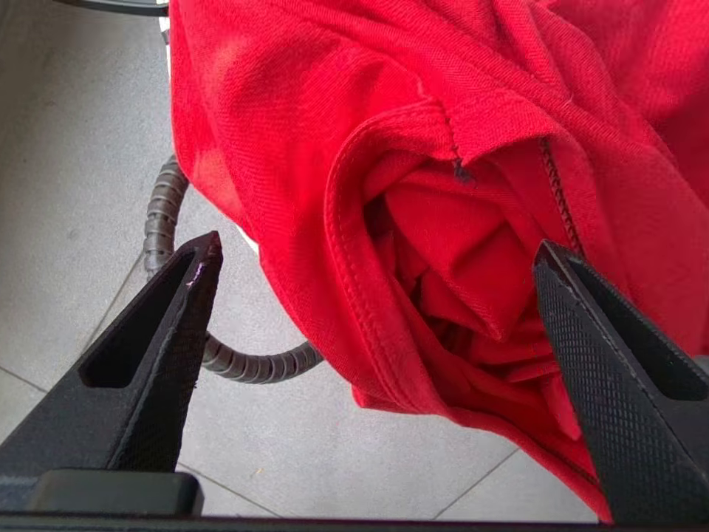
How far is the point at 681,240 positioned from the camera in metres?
0.137

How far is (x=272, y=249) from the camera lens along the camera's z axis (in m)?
0.138

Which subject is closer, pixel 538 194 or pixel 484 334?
pixel 538 194

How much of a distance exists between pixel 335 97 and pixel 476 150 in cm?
3.9

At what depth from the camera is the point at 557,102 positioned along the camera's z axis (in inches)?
4.58

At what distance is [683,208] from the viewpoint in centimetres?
13.1

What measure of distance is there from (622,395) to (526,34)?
88mm

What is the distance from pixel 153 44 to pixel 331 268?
0.479 meters

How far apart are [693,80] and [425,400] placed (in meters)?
0.121

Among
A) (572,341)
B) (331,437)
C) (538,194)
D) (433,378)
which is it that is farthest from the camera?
(331,437)

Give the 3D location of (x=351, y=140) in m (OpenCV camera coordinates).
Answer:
(-0.001, -0.032, 0.122)

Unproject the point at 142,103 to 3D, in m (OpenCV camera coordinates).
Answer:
(-0.236, -0.180, 0.524)

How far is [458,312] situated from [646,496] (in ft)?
0.263

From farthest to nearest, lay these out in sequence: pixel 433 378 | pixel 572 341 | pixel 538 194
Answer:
pixel 433 378 → pixel 538 194 → pixel 572 341

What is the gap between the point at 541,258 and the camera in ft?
0.391

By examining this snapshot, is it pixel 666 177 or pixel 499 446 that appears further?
pixel 499 446

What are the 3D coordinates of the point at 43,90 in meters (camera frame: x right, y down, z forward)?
(-0.344, -0.194, 0.515)

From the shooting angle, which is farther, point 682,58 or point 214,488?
point 214,488

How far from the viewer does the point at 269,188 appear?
5.19 inches

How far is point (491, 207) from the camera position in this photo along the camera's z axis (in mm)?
140

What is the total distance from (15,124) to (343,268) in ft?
1.878

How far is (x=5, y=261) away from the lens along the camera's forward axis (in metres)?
0.597

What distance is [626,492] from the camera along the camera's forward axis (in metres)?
0.083
